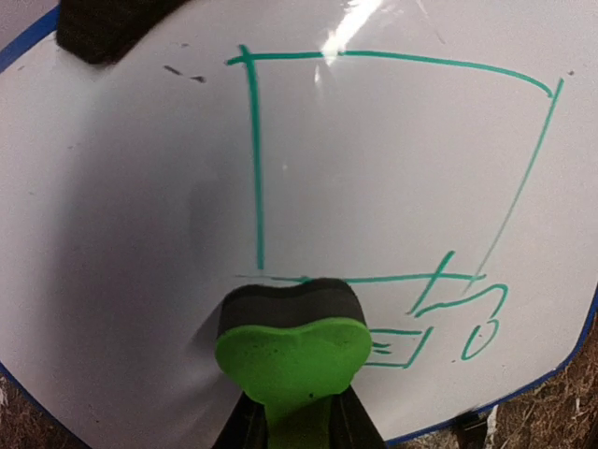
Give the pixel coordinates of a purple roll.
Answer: I don't see a purple roll.
The point at (110, 220) from the point at (144, 90), distance? (Unit: millimetres)
Answer: 36 mm
Is the green eraser at pixel (292, 348) more than 100 mm from where the picture was taken?
Answer: no
